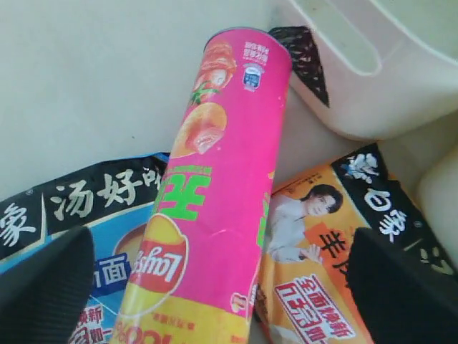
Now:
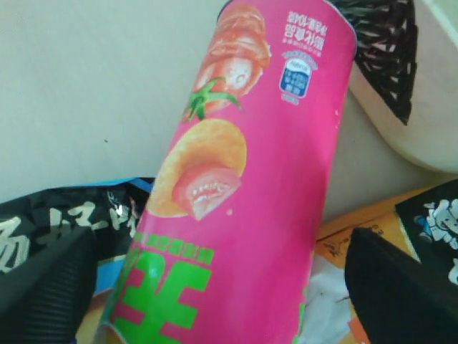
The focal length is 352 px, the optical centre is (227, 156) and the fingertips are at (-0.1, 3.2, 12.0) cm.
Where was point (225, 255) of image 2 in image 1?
[218, 169]
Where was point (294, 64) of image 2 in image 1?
[250, 70]
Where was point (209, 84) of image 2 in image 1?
[201, 86]
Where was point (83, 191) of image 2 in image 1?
[125, 162]
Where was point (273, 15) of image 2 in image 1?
[236, 44]
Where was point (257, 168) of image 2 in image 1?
[234, 122]
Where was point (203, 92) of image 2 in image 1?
[198, 90]
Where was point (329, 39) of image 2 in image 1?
[271, 56]
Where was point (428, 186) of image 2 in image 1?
[352, 150]
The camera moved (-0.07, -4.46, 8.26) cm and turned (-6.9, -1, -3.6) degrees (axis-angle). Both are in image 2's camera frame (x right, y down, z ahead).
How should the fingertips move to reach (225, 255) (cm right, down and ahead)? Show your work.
In image 1: (218, 169)
Lens distortion: small
With the camera's turn undone = (218, 169) rotated by (6.9, 1, 3.6) degrees = (225, 126)
Disparity in y = 126 - 255 = -129 px
Pixels from centre = 126 - 156 = -30 px
Depth = (focal length * move down - pixels from centre * move ahead) / disparity = (352 * (-4.46) - (-30) * 8.26) / (-129) = (-1569.92 - (-247.8)) / (-129) = -1322.12 / (-129) = 10.2 cm
Right of the camera = (x - centre x) * depth / focal length = (225 - 227) * 10.2 / 352 = -0.1 cm
Down from the camera = (y - centre y) * depth / focal length = (255 - 156) * 10.2 / 352 = 2.9 cm
From the fingertips = (right, down, depth) - fingertips = (-0.1, 2.9, 10.2) - (-0.1, 3.2, 12.0) = (0.0, -0.3, -1.8) cm
Would the fingertips close on that exact spot? yes
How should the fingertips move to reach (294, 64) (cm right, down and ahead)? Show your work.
In image 1: (250, 70)
Lens distortion: small
With the camera's turn undone = (250, 70) rotated by (6.9, 1, 3.6) degrees = (264, 25)
Disparity in y = 25 - 64 = -39 px
Pixels from centre = 25 - 156 = -131 px
Depth = (focal length * move down - pixels from centre * move ahead) / disparity = (352 * (-4.46) - (-131) * 8.26) / (-39) = (-1569.92 - (-1082.06)) / (-39) = -487.86 / (-39) = 12.5 cm
Right of the camera = (x - centre x) * depth / focal length = (294 - 227) * 12.5 / 352 = 2.4 cm
Down from the camera = (y - centre y) * depth / focal length = (64 - 156) * 12.5 / 352 = -3.3 cm
From the fingertips = (right, down, depth) - fingertips = (2.4, -3.3, 12.5) - (-0.1, 3.2, 12.0) = (2.5, -6.5, 0.5) cm
Would the fingertips close on that exact spot? no
